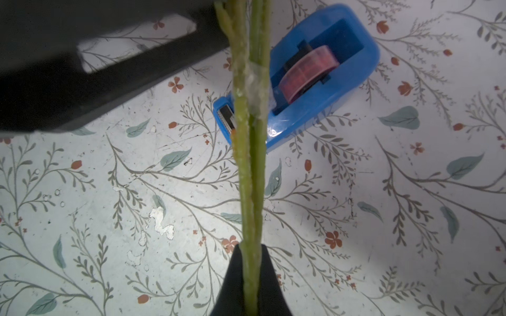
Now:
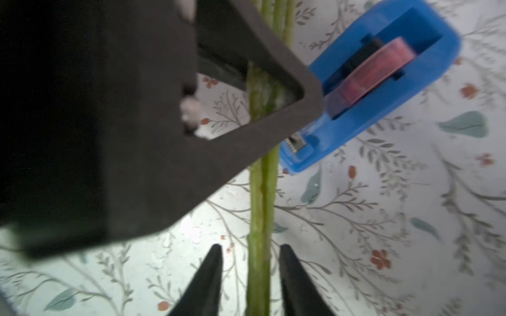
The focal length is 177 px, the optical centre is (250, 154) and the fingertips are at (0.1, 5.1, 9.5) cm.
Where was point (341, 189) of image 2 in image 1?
[298, 181]
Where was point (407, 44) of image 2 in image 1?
[331, 52]
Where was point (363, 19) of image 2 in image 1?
[303, 25]
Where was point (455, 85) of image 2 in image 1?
[393, 83]
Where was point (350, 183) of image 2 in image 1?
[307, 175]
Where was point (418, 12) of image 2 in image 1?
[347, 22]
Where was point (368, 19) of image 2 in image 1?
[307, 25]
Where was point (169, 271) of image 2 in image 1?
[147, 267]
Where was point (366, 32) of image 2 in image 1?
[303, 38]
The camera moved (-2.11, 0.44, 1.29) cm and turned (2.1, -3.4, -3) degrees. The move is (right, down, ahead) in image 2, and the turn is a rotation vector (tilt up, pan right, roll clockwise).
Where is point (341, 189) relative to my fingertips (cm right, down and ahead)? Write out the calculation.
Same point in image 1: (298, 181)
Lens distortion: small
With the camera's turn undone = (298, 181) rotated by (-2.1, 3.4, 3) degrees = (308, 191)
Shift in x = 308 - 341 = -33 px
Pixels from centre = 308 - 250 = 58 px
Depth = (focal length · move right - pixels from centre · move ahead) / shift = (177 · (-2.11) - 58 · 1.29) / (-33) = (-373.47 - 74.82) / (-33) = -448.29 / (-33) = 13.6 cm
Right of the camera ≈ 7.0 cm
Down from the camera ≈ 2.5 cm
Offset = (right, down, depth) - fingertips = (7.0, 2.5, 13.6) - (0.1, 5.1, 9.5) = (6.9, -2.6, 4.1) cm
Is that point where the fingertips would close? no
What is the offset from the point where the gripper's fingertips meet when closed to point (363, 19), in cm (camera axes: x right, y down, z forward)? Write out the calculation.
Same point in image 1: (303, 25)
Lens distortion: small
With the camera's turn undone = (303, 25) rotated by (-2.1, 3.4, 3) degrees = (320, 35)
Shift in x = 320 - 363 = -43 px
Pixels from centre = 320 - 250 = 70 px
Depth = (focal length · move right - pixels from centre · move ahead) / shift = (177 · (-2.11) - 70 · 1.29) / (-43) = (-373.47 - 90.3) / (-43) = -463.77 / (-43) = 10.8 cm
Right of the camera ≈ 6.9 cm
Down from the camera ≈ -7.7 cm
Offset = (right, down, depth) - fingertips = (6.9, -7.7, 10.8) - (0.1, 5.1, 9.5) = (6.8, -12.8, 1.3) cm
Is that point where the fingertips would close? no
